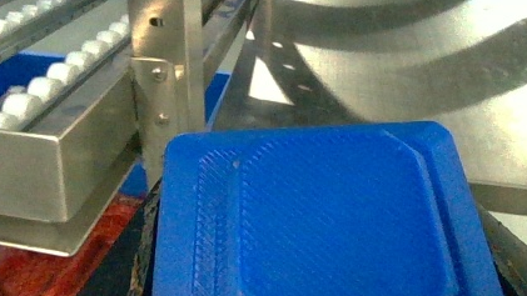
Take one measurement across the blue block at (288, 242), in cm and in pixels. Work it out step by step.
Real span ≈ 4.4 cm
Edges: (155, 242), (487, 242)
Apparent span = 487 - 155 = 332 px
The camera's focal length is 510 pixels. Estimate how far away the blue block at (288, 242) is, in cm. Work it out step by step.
Distance = focal length × real span / apparent span = 510 × 4.4 / 332 = 6.8 cm
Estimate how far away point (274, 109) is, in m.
0.589
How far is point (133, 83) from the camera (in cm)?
44.5
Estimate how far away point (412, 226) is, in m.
0.067
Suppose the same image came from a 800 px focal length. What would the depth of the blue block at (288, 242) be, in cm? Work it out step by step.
Distance = focal length × real span / apparent span = 800 × 4.4 / 332 = 10.6 cm
